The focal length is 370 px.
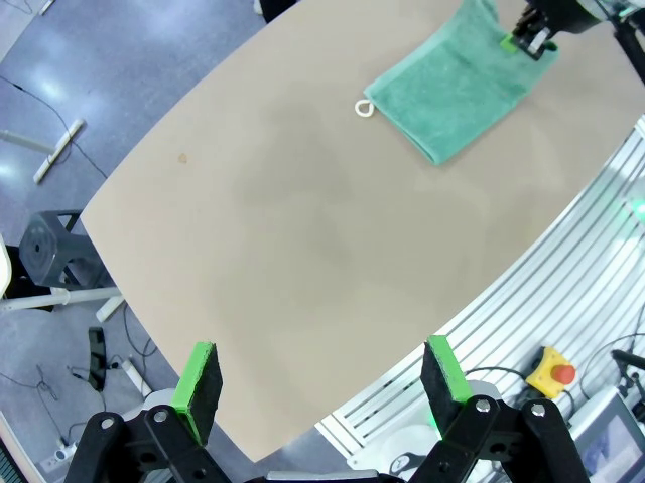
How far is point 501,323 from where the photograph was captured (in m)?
0.643

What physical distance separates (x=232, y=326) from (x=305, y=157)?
0.987 feet

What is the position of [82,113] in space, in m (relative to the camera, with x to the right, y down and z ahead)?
(-1.403, -0.790, 1.715)

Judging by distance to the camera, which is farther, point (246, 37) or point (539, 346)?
point (246, 37)

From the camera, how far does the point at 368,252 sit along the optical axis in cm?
55.2

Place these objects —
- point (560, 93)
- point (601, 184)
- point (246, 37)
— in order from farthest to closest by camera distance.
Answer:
point (246, 37) > point (601, 184) > point (560, 93)

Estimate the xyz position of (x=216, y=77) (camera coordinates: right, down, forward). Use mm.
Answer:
(-194, -313, 604)

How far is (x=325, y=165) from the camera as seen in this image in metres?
0.567

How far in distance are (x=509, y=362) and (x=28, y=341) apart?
255.2 centimetres

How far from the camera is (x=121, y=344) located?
1608 millimetres

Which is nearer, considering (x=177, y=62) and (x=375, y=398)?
(x=375, y=398)

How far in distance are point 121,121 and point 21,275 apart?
94.6 centimetres

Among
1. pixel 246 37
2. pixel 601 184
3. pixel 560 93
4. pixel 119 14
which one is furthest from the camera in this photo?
pixel 119 14

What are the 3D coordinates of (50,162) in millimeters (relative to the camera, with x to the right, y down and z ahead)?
(-1606, -508, 1705)

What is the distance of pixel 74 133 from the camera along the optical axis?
1.711 meters

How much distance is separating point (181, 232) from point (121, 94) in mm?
1589

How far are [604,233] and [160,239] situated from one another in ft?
2.903

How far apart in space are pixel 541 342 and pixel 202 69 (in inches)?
69.51

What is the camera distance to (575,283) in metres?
0.620

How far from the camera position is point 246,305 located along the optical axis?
580 millimetres

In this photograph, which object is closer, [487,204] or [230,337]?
[487,204]

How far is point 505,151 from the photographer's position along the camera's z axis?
0.523 meters

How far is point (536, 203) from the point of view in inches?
20.19
